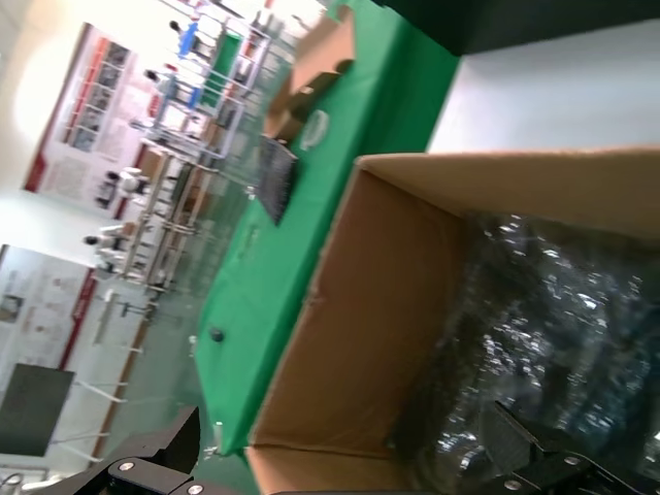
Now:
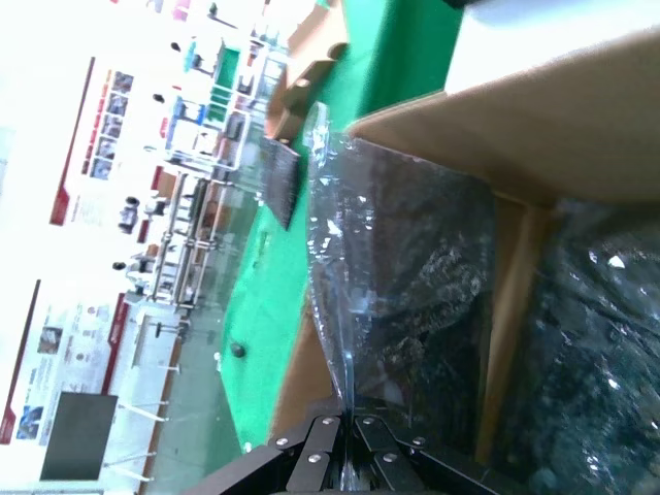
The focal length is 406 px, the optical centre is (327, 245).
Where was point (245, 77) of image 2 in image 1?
[242, 67]
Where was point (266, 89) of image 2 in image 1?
[262, 81]
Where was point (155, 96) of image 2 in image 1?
[148, 73]
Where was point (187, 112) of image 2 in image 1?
[179, 94]
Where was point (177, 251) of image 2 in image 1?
[154, 232]
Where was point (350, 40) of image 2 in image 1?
[356, 58]
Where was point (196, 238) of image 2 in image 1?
[174, 222]
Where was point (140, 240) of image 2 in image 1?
[116, 217]
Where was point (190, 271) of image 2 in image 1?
[164, 254]
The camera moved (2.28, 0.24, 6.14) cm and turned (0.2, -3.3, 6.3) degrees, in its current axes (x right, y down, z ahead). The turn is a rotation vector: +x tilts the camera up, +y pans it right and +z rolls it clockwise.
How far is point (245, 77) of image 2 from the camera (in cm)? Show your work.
Match in image 1: (242, 67)
Lens distortion: small
Corrected for the turn = (242, 67) rotated by (-0.2, 3.3, -6.3) degrees = (248, 80)
Parallax in x = 248 − 245 = 3 px, too small to triangulate
Depth by eye ≈ 672.5 cm
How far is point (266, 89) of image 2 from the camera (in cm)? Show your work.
Match in image 1: (262, 81)
Lens distortion: small
Corrected for the turn = (262, 81) rotated by (-0.2, 3.3, -6.3) degrees = (269, 91)
Parallax in x = 269 − 266 = 3 px, too small to triangulate
Depth by eye ≈ 612.6 cm
